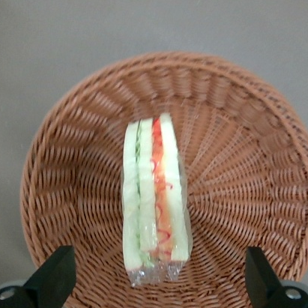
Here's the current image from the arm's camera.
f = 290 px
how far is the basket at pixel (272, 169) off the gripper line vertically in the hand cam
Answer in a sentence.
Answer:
In the gripper's frame, the basket at pixel (272, 169) sits relative to its pointing line, up or down, at 0.5 inches up.
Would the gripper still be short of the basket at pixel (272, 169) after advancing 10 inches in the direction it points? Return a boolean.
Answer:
false
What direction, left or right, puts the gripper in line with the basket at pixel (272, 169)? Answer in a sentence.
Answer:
Relative to the end effector, the basket at pixel (272, 169) falls on the right.
